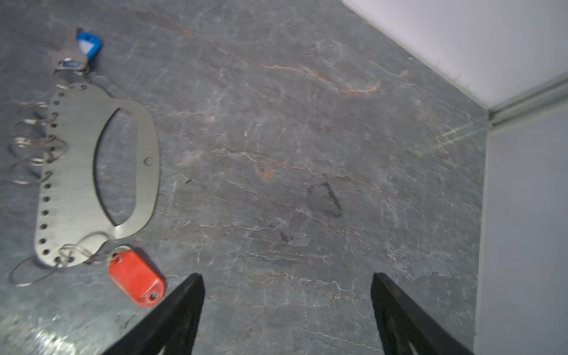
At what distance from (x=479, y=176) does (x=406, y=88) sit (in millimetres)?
175

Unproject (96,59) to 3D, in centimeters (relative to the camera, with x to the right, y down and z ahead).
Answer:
(-18.9, -10.3, 19.8)

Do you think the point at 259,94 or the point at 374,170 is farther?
the point at 374,170

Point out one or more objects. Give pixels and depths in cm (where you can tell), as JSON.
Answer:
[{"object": "keyring", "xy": [136, 277]}, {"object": "silver key", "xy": [66, 52], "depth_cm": 19.1}]

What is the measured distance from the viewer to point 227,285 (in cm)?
18.2

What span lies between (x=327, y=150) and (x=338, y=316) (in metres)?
0.168

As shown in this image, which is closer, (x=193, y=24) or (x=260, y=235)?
(x=260, y=235)

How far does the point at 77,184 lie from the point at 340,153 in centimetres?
26.1

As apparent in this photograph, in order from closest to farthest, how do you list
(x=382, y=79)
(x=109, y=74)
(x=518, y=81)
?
(x=109, y=74) < (x=382, y=79) < (x=518, y=81)

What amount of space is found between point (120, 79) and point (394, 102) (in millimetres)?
344

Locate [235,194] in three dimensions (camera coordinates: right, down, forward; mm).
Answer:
(-52, 23, 203)

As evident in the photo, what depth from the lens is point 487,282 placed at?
27.4 centimetres

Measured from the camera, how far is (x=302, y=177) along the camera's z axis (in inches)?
9.01

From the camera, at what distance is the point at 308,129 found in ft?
0.810

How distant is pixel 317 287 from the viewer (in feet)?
0.670

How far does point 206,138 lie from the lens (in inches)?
8.23

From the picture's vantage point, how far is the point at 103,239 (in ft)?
0.541

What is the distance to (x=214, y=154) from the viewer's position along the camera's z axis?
20.7 centimetres
